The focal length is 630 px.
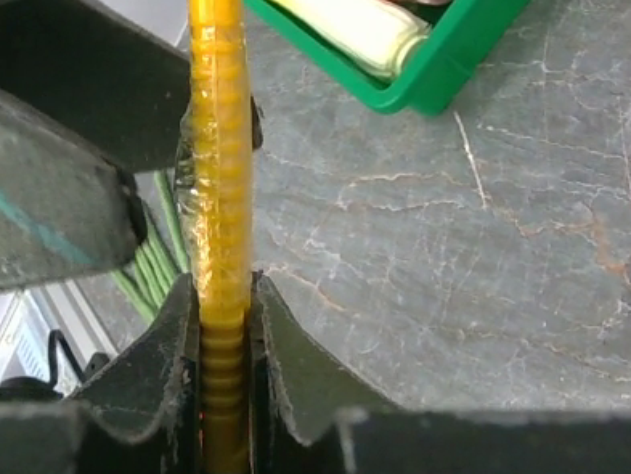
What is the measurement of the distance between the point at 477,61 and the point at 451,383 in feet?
0.65

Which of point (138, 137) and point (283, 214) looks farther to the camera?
point (283, 214)

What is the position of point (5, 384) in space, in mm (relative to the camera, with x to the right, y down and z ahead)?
(-244, 117, 471)

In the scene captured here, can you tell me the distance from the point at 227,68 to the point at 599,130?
12.32 inches

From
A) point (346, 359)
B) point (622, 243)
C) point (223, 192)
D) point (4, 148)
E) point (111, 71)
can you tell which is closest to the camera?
point (4, 148)

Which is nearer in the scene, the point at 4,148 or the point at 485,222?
the point at 4,148

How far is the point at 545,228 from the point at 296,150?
0.675 feet

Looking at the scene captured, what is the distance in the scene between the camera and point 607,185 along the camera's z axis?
34.9cm

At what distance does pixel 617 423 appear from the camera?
36 millimetres

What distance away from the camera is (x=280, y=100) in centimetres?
52.3

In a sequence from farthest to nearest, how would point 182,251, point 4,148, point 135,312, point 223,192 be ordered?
point 135,312
point 182,251
point 223,192
point 4,148

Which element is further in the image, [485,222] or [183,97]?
[485,222]

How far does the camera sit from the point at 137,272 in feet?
1.94

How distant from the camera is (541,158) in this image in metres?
0.37

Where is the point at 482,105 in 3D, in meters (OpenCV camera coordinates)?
(0.103, -0.083, 0.404)

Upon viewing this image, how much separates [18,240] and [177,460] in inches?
1.27

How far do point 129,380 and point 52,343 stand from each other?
63.0 centimetres

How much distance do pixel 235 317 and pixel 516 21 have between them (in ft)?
1.17

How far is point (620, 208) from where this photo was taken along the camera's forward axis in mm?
343

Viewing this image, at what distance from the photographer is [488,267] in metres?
0.38

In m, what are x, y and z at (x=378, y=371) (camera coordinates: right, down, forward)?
(0.039, 0.086, 0.412)

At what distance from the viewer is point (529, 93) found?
38.7cm

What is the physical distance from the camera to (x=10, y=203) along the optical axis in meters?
0.07
